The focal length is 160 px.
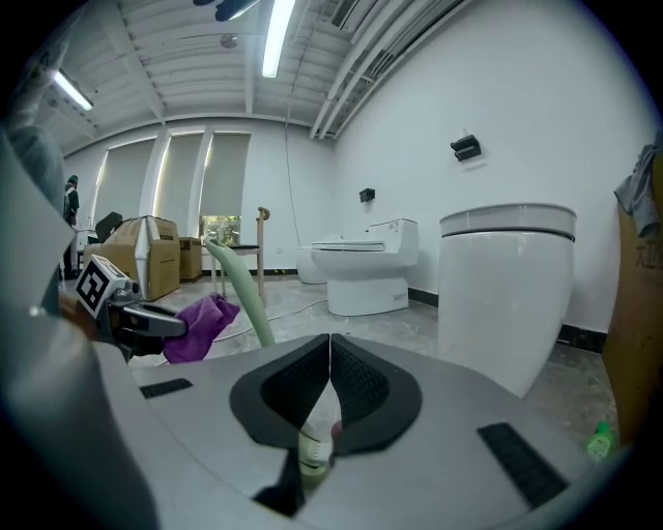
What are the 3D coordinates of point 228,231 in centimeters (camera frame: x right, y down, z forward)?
(-164.7, -48.9, 218.7)

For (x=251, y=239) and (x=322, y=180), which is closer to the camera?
(x=251, y=239)

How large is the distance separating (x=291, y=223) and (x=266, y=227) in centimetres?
39.8

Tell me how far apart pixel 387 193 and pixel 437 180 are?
21.48 inches

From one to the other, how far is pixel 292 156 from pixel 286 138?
16.58 inches

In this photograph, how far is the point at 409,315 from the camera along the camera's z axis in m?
0.90

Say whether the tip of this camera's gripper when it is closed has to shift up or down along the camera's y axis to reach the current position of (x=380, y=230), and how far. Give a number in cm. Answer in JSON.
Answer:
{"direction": "up", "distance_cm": 29.0}

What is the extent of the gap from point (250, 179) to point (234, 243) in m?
1.07

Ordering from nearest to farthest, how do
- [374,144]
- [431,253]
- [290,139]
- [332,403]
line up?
[332,403], [431,253], [374,144], [290,139]

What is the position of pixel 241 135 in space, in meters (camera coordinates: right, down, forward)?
(-1.609, -2.262, 2.087)

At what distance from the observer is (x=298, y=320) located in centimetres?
84.2

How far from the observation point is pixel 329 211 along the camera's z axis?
101.80 inches

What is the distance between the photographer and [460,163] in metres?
0.75

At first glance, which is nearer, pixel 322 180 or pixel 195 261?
pixel 195 261

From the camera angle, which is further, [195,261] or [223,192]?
[223,192]

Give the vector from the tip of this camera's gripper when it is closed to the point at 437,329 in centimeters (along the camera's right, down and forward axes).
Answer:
(54.9, 29.6, 57.5)

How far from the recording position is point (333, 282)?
0.93 m

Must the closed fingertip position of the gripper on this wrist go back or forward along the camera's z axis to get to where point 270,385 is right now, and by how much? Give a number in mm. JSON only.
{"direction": "back", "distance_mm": 53}

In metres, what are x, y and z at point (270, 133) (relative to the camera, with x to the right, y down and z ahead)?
(-1.096, -2.304, 2.208)

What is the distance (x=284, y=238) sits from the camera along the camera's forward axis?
7.896 feet

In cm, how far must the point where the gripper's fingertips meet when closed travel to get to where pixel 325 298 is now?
118.9

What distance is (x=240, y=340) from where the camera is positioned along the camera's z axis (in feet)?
1.94

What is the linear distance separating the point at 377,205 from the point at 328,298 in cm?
115.4

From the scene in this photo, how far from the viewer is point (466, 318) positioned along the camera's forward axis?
24.0 cm

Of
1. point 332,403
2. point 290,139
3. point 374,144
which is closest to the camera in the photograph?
point 332,403

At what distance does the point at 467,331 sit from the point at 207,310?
44.9 centimetres

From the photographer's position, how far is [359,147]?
1.80 meters
